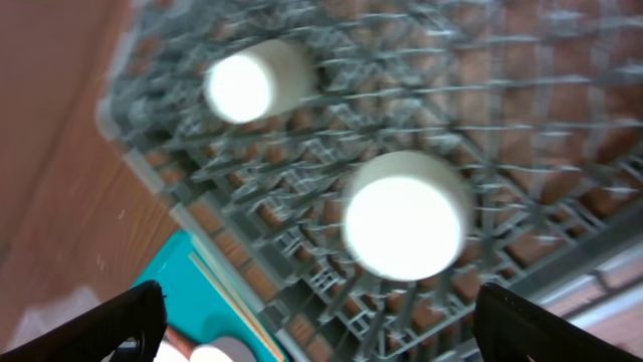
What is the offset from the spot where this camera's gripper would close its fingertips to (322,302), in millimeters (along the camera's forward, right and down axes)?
(327, 5, 124)

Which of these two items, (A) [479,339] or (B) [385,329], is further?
(B) [385,329]

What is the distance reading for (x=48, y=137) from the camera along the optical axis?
2.167ft

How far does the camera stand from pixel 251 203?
442 millimetres

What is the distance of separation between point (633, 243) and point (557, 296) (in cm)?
6.9

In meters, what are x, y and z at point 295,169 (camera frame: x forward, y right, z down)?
(0.403, -0.028, -0.013)

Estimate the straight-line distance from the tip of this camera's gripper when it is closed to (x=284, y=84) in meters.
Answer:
0.24

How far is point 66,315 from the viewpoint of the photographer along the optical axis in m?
0.69

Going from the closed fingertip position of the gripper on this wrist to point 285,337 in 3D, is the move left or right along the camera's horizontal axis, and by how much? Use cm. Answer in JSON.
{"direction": "left", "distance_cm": 3.6}

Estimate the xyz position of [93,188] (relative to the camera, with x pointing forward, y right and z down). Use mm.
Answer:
(644, -448, 18)

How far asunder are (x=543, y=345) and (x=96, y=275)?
0.86 meters

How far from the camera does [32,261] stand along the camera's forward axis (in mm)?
852

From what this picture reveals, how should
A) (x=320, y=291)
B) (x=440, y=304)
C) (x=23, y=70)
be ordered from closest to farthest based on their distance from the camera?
(x=440, y=304) < (x=320, y=291) < (x=23, y=70)

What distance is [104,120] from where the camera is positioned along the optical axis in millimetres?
410

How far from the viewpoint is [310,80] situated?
35.1cm

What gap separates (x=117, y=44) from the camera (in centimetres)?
52.0

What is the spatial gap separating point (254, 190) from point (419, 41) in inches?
10.50

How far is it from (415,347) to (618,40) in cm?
34.5

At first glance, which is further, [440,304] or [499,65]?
[440,304]

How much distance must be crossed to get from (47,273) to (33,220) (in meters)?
0.14

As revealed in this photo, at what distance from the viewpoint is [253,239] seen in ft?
1.38

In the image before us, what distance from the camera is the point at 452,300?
0.35m

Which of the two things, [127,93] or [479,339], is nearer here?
[479,339]

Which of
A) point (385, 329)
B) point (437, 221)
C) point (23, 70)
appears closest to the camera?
point (437, 221)

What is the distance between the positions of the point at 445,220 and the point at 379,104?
14.5 centimetres

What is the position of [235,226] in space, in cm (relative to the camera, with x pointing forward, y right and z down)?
(41.8, -10.6, 6.0)

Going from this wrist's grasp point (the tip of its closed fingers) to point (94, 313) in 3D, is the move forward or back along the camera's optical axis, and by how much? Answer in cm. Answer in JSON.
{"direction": "back", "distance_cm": 2.4}
